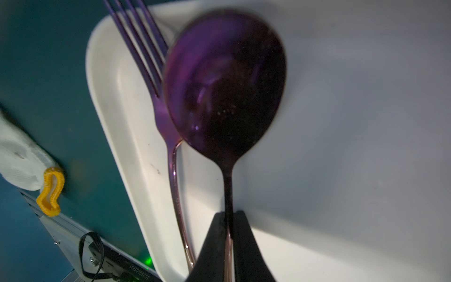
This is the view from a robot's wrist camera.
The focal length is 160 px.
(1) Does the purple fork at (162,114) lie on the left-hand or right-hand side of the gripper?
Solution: left
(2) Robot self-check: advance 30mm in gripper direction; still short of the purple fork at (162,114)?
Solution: no
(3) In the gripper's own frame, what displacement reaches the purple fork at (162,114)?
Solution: 37mm to the left / 62mm up / 15mm forward
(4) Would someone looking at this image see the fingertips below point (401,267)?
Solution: no
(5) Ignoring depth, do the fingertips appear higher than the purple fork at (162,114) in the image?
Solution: no
